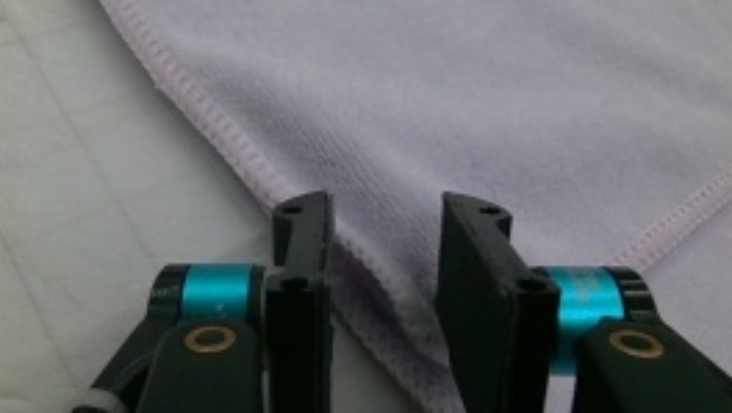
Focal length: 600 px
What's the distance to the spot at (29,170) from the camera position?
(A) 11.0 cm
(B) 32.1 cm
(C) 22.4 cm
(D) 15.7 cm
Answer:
(A)
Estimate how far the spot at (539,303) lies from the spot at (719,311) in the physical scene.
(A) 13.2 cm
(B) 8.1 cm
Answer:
(B)
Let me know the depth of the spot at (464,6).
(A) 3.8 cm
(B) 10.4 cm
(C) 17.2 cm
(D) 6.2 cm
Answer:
(C)
